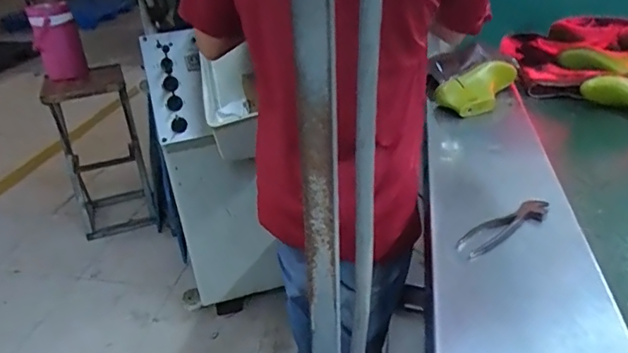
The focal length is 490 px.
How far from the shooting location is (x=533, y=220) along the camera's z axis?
790 millimetres

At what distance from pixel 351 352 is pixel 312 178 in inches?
9.15

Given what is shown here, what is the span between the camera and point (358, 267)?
0.482m

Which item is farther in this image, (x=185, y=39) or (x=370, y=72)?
(x=185, y=39)

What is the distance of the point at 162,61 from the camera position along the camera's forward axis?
4.266ft

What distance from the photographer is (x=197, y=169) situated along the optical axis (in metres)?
1.399

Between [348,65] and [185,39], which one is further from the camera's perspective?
[185,39]

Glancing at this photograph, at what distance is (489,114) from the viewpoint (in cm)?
118.1

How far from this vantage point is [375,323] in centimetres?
99.5

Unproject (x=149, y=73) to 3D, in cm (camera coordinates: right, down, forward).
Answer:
(-45.1, -28.2, 133.7)

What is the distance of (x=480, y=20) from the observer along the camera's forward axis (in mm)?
767

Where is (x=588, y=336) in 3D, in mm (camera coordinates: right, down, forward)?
(331, 192, 586)

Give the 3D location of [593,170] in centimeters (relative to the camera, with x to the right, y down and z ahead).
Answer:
(57.9, -1.2, 100.7)

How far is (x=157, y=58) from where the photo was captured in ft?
4.307

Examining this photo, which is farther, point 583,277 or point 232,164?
point 232,164

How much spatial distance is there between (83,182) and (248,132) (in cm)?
136.8

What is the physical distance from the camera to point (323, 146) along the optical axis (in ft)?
1.346

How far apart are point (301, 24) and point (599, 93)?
1.074m

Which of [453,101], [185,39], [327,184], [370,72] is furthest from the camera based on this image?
[185,39]

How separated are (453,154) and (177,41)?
785 mm

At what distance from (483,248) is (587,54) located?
92.4cm

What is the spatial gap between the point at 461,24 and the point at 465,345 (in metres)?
0.462

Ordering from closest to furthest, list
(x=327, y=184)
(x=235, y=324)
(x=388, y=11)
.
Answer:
1. (x=327, y=184)
2. (x=388, y=11)
3. (x=235, y=324)
